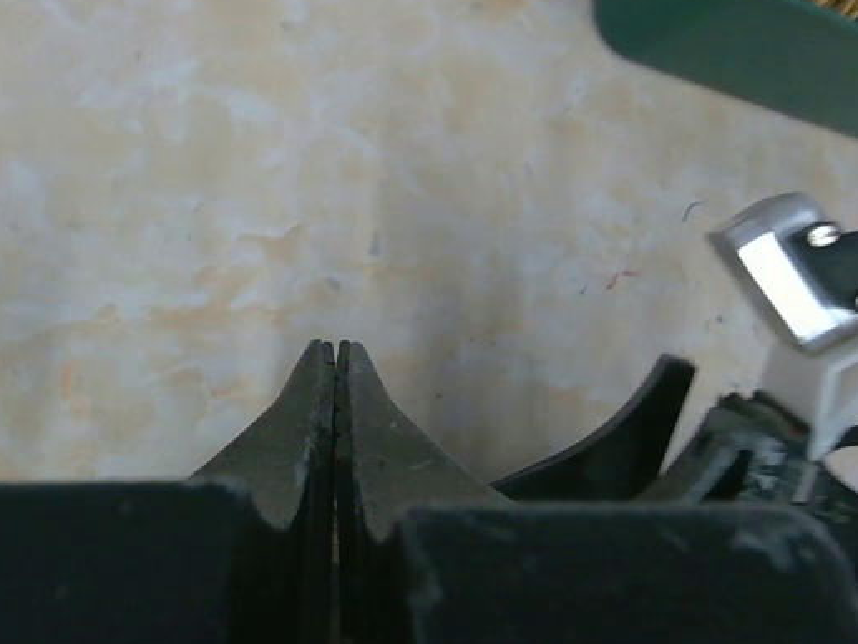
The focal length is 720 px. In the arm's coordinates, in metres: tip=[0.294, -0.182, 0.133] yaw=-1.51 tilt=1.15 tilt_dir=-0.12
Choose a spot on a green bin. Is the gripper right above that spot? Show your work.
Green bin: at (697, 19)
Spot straight below the gripper: (204, 396)
Gap right in the image ≈ 0.203 m
Gap up in the image ≈ 0.170 m
Image right, in the arm's axes = (cos(yaw), sin(yaw)) = (cos(-1.51), sin(-1.51)) = (0.061, -0.998)
Image up, in the arm's axes = (-sin(yaw), cos(yaw)) = (0.998, 0.061)
Move = gap right × image right + gap up × image up = 0.203 × (0.061, -0.998) + 0.170 × (0.998, 0.061) = (0.182, -0.192) m
New position = tip + move = (0.294, -0.182) + (0.182, -0.192) = (0.476, -0.374) m
Length of the move = √(0.182² + (-0.192)²) = 0.265 m
Lined up (within 0.02 m)? 0.265 ≥ 0.02, so no
